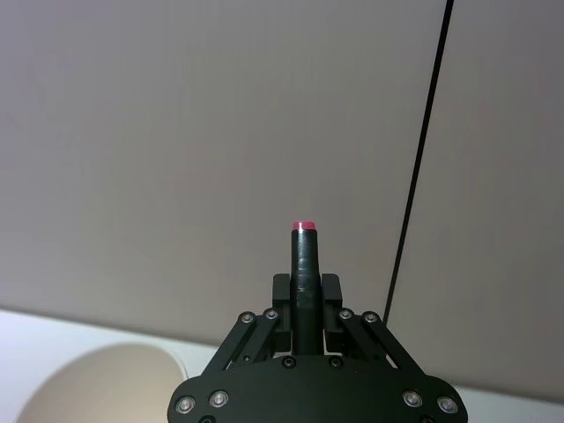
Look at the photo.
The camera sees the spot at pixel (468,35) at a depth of 21 cm.
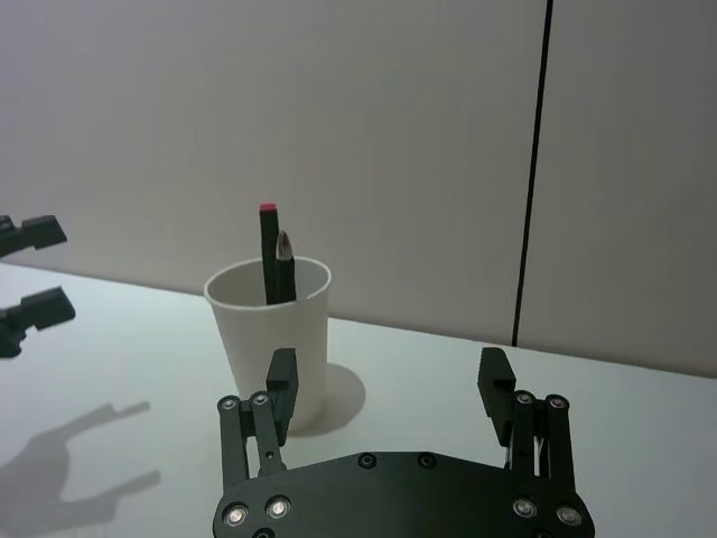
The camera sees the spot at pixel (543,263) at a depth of 38 cm.
